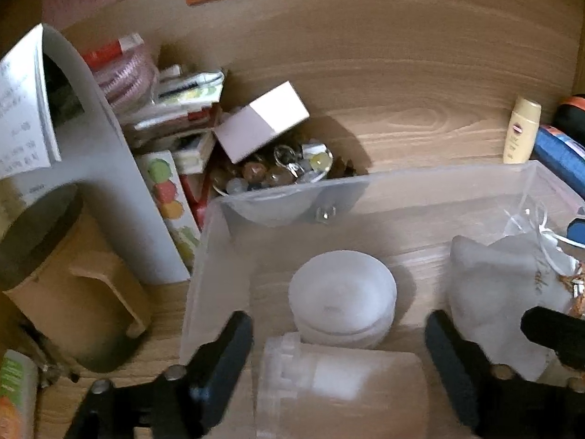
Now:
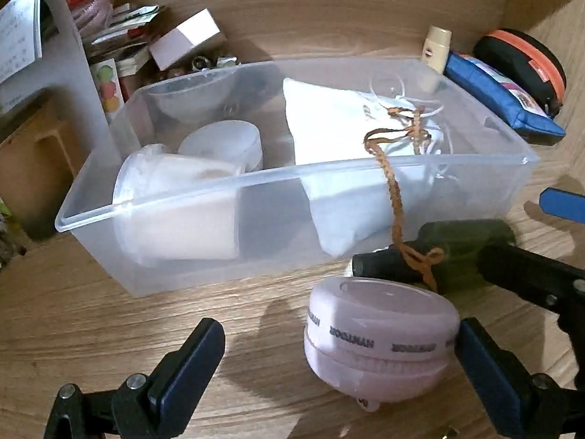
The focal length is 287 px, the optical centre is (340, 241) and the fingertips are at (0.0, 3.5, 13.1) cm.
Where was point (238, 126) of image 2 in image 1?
[360, 268]
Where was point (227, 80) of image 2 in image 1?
[326, 187]
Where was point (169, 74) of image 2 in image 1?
[244, 169]
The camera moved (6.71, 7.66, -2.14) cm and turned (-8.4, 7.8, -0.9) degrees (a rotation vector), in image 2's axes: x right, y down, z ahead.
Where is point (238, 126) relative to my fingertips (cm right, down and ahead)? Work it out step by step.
Match in image 1: (360, 268)
Lens distortion: too large to triangulate
Depth ≈ 20.0 cm
Right of the camera ≈ -7.9 cm
Down from the camera ≈ -8.9 cm
From the fingertips = (right, down, depth) − fingertips = (-7.9, -8.9, 20.0) − (0.0, 3.5, 13.1) = (-7.9, -12.4, 6.9) cm
Is that point where the fingertips would close? no
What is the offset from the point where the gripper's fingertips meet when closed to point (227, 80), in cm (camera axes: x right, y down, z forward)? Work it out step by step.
Match in image 1: (326, 187)
Lens distortion: too large to triangulate
Depth ≈ 19.4 cm
Right of the camera ≈ -9.1 cm
Down from the camera ≈ -13.0 cm
From the fingertips = (right, down, depth) − fingertips = (-9.1, -13.0, 19.4) − (0.0, 3.5, 13.1) = (-9.1, -16.5, 6.3) cm
Is that point where the fingertips would close? no
